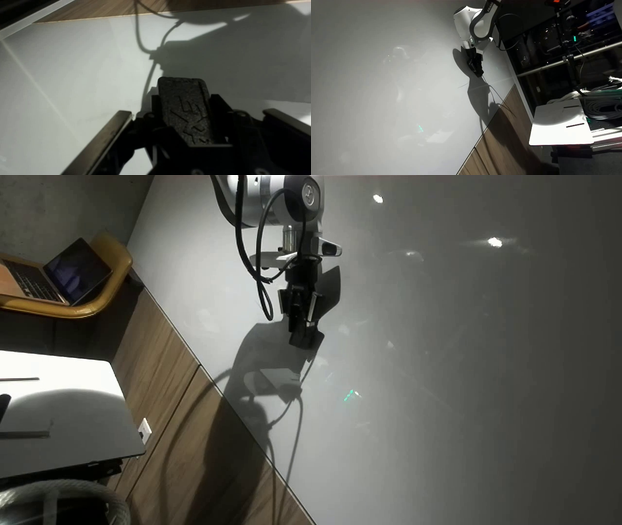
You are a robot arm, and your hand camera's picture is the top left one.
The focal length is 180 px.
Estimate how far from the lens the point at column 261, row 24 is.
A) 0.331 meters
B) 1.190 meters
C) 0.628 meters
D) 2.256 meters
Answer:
A) 0.331 meters
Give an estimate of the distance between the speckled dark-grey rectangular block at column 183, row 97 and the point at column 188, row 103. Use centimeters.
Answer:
0.8 centimeters
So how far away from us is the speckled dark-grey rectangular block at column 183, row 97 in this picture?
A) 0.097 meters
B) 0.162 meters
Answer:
B) 0.162 meters
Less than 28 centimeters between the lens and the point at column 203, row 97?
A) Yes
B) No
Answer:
A) Yes
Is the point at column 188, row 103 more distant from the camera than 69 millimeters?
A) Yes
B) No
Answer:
A) Yes
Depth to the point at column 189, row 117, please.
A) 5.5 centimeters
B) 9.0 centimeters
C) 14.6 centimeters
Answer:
C) 14.6 centimeters
